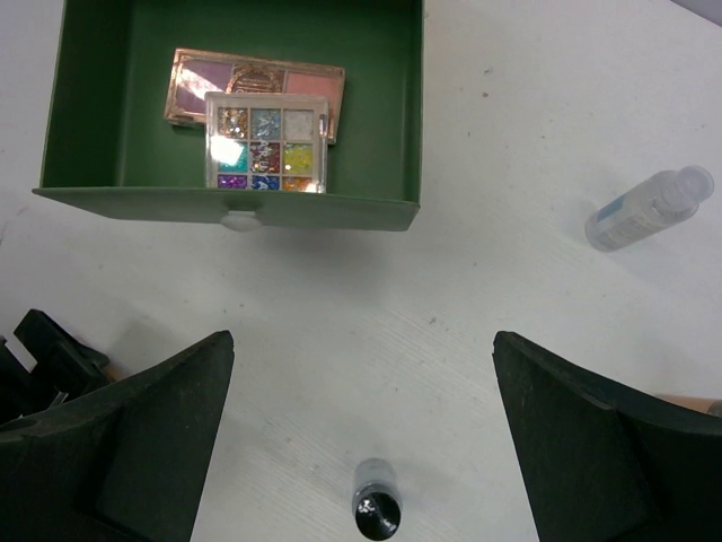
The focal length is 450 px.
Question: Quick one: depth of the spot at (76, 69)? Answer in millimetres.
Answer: 227

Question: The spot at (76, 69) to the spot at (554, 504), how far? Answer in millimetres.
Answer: 280

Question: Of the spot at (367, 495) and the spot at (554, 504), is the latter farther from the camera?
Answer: no

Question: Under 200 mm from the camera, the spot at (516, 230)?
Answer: no

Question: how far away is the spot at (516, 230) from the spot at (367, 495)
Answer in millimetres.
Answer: 263

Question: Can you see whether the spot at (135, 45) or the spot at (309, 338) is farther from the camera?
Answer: spot at (309, 338)

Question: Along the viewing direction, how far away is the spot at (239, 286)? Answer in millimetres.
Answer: 397

